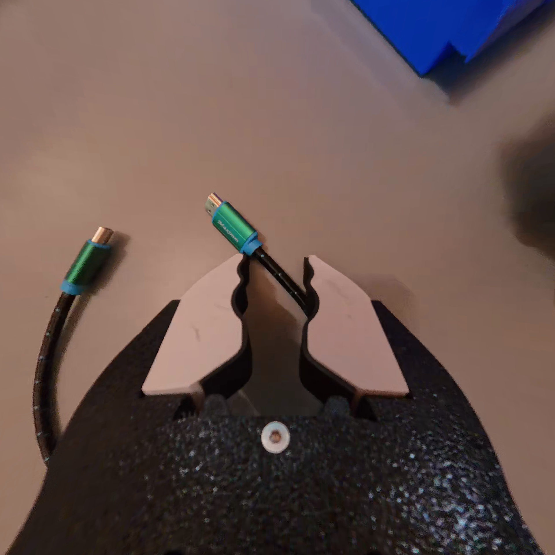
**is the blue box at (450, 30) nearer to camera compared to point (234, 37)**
yes

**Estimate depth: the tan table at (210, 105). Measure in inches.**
6.1 inches

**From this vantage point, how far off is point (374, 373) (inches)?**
2.6 inches

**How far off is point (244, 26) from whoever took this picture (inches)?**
6.3 inches

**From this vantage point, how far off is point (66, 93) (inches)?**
6.1 inches

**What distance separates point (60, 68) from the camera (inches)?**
6.2 inches

